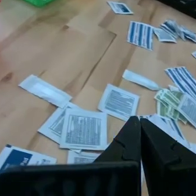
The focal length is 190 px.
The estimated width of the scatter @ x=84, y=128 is 5.0 cm.
